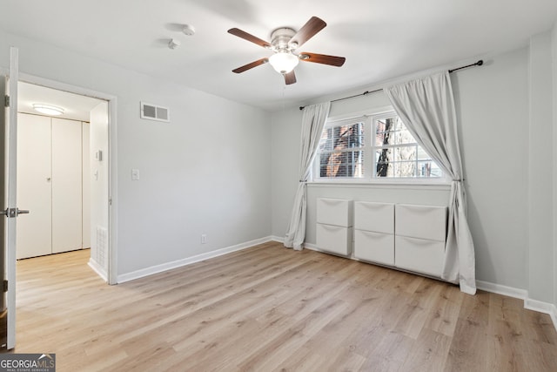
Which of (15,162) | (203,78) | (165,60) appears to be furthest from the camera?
(203,78)

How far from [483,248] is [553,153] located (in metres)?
1.13

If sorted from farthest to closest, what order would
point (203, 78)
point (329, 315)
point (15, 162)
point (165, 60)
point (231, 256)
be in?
point (231, 256) → point (203, 78) → point (165, 60) → point (329, 315) → point (15, 162)

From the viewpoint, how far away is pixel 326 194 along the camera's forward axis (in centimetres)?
405

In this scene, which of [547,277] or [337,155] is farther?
[337,155]

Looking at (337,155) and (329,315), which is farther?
(337,155)

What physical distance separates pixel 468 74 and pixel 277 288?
3237 mm

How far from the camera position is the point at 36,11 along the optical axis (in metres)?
1.93

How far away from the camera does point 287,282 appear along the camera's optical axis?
2.87m

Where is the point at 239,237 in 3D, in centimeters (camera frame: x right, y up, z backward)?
(-68, -90, -429)

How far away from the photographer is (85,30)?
2.17 meters

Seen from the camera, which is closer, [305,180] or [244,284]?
[244,284]

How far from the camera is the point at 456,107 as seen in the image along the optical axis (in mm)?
2850

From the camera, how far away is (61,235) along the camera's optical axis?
164 inches

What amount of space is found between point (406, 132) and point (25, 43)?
4.28 m

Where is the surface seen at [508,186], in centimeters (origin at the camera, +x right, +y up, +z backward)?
(242, 0, -257)

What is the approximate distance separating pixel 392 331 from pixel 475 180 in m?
1.95

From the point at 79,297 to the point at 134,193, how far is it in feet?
3.89

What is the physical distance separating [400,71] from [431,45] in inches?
22.3

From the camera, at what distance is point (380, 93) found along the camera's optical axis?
345cm

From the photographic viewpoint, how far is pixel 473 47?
2.48 m

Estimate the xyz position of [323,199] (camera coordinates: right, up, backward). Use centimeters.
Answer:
(72, -21, -392)

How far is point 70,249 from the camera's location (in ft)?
14.0
